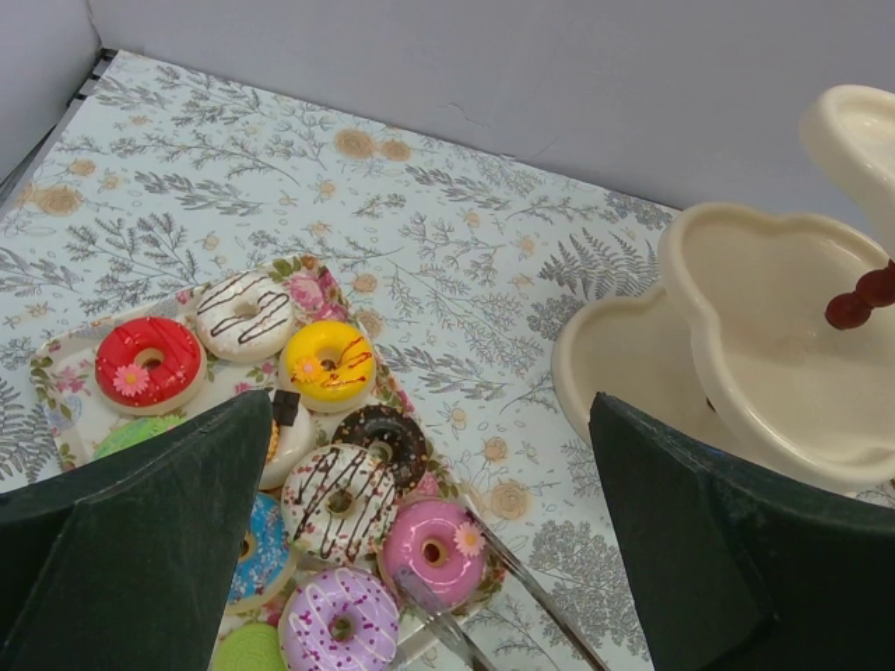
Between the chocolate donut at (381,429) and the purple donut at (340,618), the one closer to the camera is the purple donut.
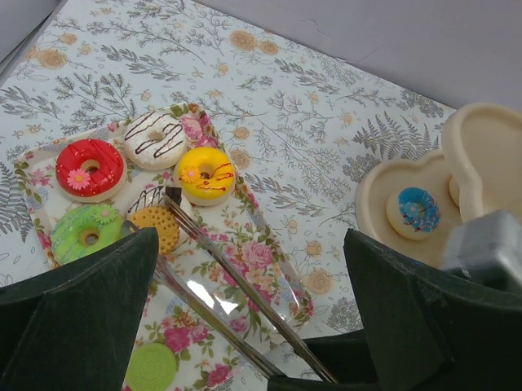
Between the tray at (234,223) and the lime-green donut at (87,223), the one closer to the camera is the lime-green donut.
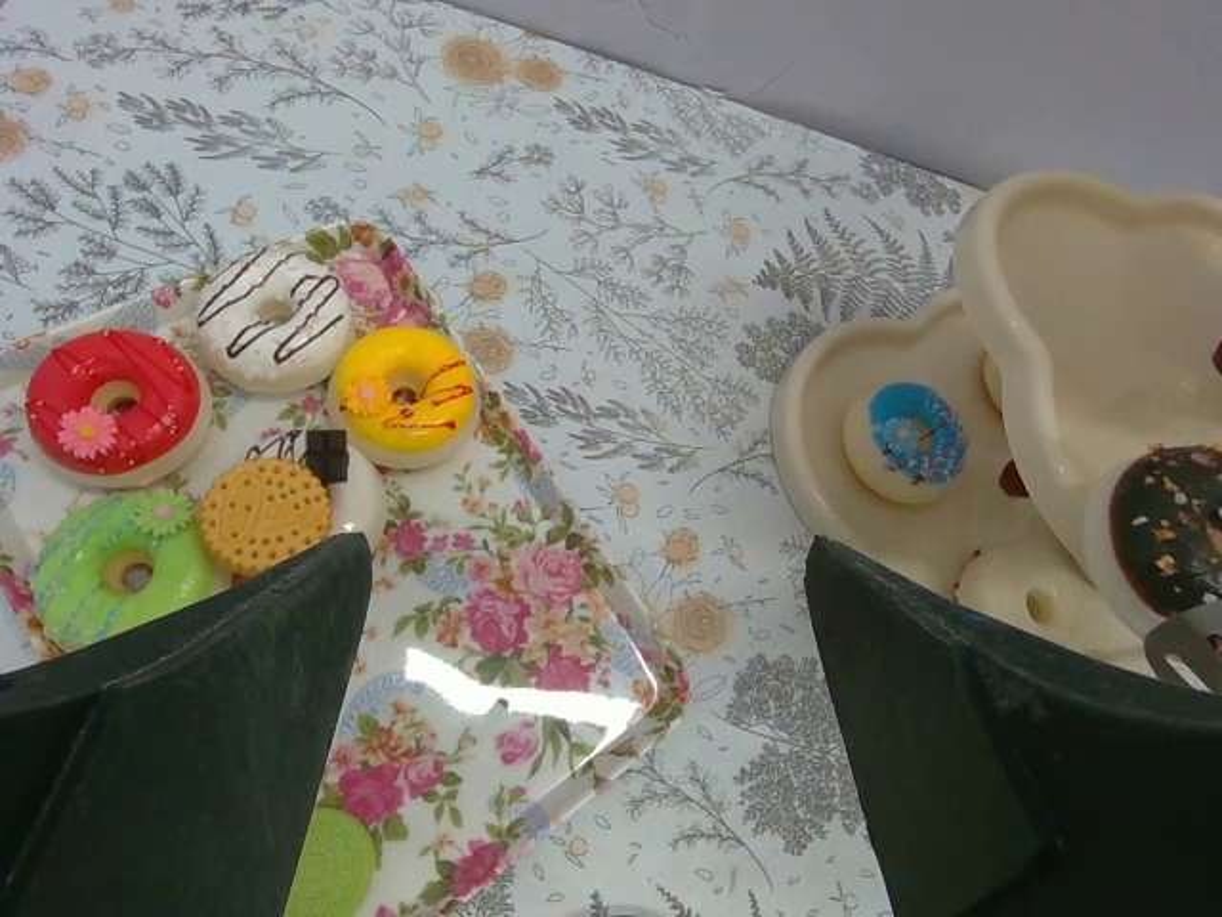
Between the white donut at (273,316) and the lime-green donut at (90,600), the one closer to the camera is the lime-green donut.
